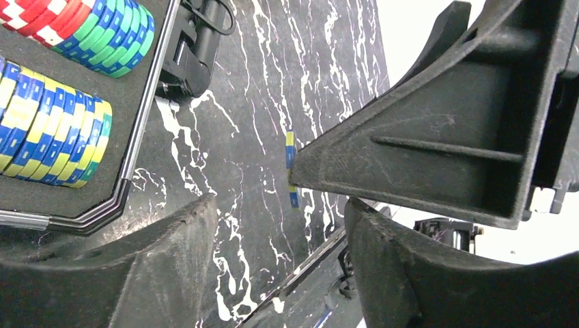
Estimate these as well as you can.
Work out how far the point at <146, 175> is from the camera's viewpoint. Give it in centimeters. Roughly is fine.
19
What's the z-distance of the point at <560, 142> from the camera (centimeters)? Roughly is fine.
10
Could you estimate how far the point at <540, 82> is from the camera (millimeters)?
94
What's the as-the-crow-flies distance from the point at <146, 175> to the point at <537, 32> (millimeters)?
207
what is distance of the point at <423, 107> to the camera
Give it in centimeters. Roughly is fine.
11
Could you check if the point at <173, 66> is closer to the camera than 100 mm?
no
